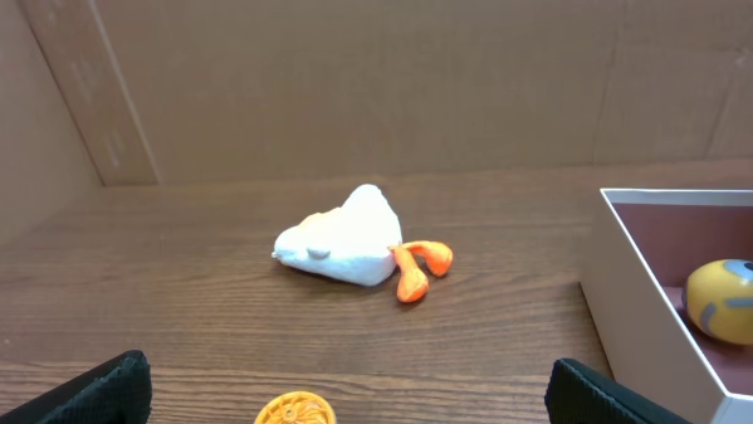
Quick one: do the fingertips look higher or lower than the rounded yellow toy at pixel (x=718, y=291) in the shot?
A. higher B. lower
B
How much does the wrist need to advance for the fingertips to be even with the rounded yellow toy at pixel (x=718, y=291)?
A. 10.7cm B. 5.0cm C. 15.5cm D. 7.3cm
C
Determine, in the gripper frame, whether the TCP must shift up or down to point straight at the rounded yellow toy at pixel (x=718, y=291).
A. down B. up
A
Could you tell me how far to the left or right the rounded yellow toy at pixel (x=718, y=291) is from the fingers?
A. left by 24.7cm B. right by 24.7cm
B
